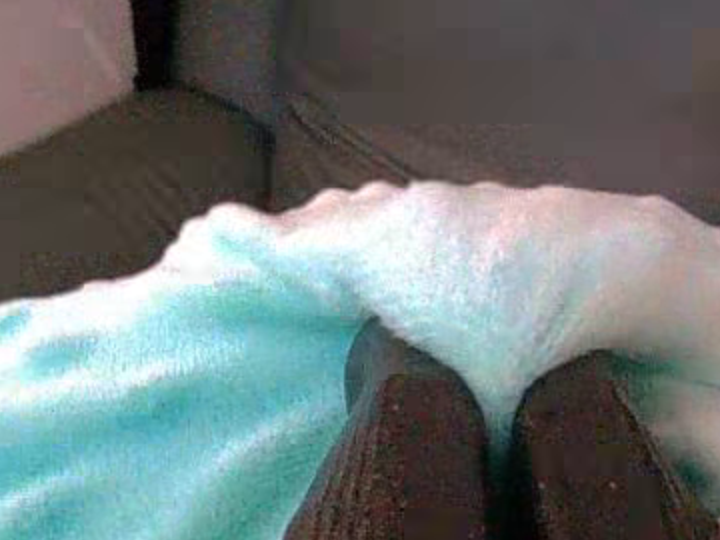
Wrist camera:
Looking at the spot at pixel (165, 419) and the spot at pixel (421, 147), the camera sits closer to the spot at pixel (165, 419).
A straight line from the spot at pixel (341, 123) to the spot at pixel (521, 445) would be 27.3 inches long.
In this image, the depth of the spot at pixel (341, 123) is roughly 29.4 inches.
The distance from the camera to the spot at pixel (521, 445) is 2.8 inches.
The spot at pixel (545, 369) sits 3.1 inches from the camera.
